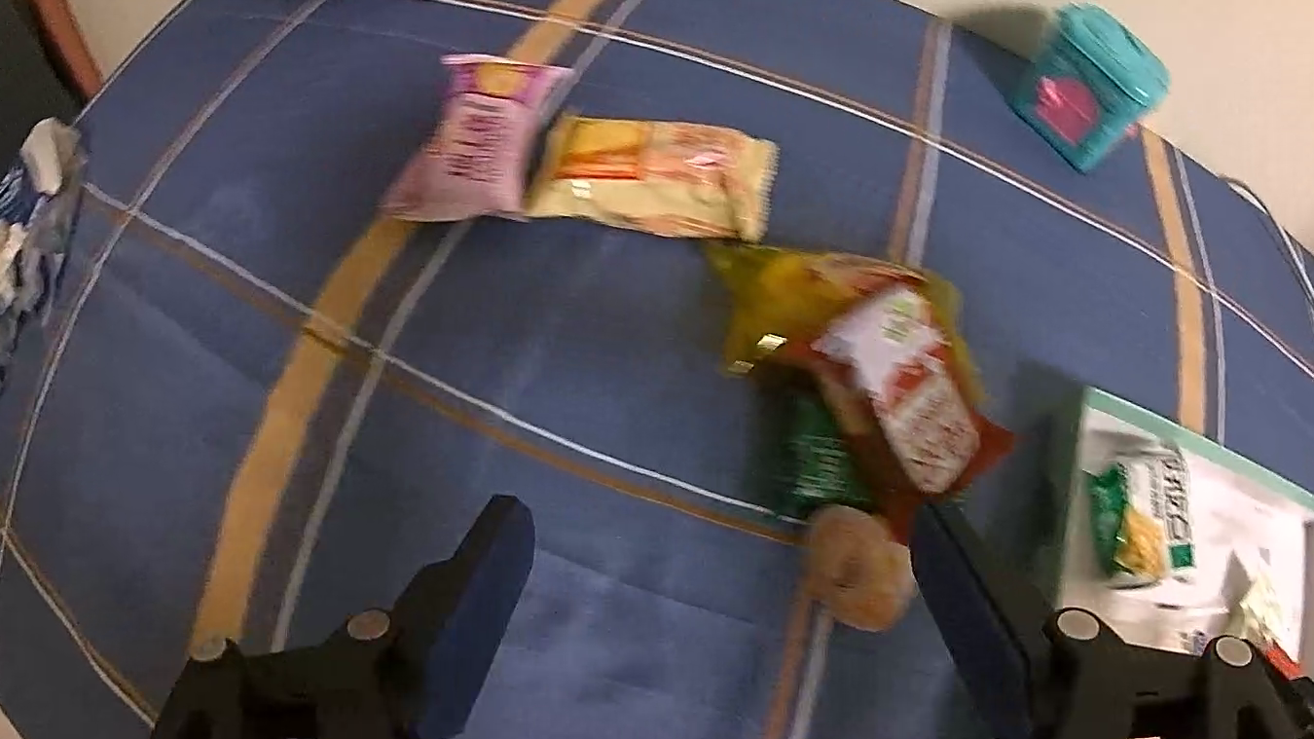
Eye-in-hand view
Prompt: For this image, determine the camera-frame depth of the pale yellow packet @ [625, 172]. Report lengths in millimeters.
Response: Roughly 232 mm

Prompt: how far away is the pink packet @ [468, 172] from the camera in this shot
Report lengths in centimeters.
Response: Roughly 22.8 cm

